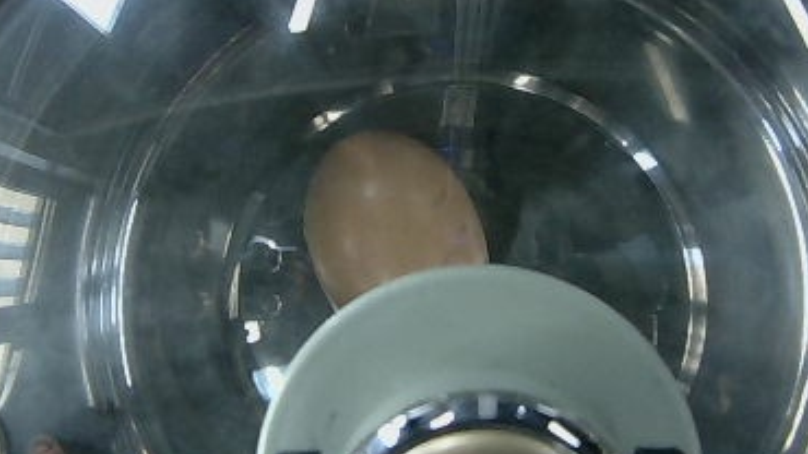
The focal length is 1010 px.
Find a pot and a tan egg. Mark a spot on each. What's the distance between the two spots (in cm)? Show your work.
Pot: pixel (112, 97), depth ≈ 21.7 cm
Tan egg: pixel (387, 210), depth ≈ 24.9 cm
Difference in the image plane ≈ 6.4 cm
Depth difference = 24.9 - 21.7 = 3.2 cm
Straight-line distance = √(difference in the image plane² + depth difference²) = √(6.4² + 3.2²) = 7.2 cm
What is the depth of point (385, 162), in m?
0.252
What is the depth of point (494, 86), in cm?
26.9
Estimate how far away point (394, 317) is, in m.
0.157
